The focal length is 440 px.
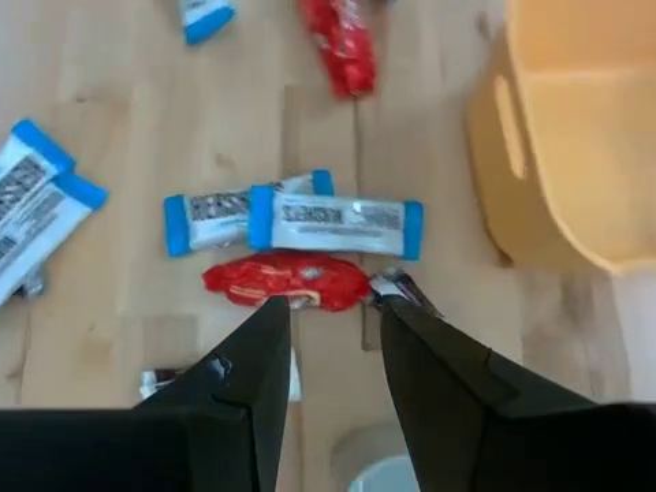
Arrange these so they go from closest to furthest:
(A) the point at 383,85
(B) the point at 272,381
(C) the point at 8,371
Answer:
(B) the point at 272,381, (C) the point at 8,371, (A) the point at 383,85

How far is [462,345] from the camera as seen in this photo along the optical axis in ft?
0.270

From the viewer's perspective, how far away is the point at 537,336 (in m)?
0.248

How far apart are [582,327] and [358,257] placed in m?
0.129

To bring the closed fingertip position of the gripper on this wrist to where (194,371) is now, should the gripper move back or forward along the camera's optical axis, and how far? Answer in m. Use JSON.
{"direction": "back", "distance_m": 0.042}

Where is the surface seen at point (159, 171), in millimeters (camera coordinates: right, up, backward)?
(-95, 42, -245)

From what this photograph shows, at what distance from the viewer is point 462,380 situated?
70 mm

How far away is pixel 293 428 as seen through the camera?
22.6 cm

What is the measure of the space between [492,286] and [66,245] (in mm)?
233

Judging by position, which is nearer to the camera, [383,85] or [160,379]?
[160,379]

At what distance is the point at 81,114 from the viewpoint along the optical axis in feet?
0.810

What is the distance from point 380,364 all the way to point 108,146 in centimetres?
19.2

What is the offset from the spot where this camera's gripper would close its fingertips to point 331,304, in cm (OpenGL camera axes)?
(-0.3, -1.1, -11.5)

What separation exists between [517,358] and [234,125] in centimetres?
20.3

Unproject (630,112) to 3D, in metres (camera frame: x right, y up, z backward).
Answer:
(0.182, 0.080, -0.276)

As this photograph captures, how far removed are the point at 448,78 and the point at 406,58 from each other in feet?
0.093

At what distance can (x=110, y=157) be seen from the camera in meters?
0.244

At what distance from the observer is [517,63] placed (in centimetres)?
18.9

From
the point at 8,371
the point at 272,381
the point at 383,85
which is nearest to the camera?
the point at 272,381

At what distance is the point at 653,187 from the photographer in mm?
268

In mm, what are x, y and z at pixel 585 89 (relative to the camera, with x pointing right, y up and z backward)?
(155, 94, -275)

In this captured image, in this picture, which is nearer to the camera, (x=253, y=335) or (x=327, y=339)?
(x=253, y=335)

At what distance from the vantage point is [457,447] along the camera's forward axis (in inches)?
2.87

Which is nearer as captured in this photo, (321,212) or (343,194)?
(321,212)

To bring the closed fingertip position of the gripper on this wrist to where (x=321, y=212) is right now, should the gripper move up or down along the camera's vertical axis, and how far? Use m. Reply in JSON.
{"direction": "up", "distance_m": 0.035}

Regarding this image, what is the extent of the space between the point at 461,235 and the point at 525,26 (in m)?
0.111

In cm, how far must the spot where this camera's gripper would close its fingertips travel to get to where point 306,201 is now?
12.7
